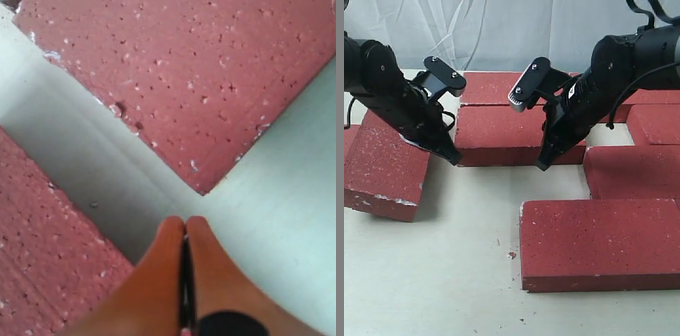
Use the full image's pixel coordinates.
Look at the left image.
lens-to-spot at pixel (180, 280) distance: 3.4 inches
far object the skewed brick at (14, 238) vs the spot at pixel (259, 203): the spot at pixel (259, 203)
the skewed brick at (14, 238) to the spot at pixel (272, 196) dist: 4.6 inches
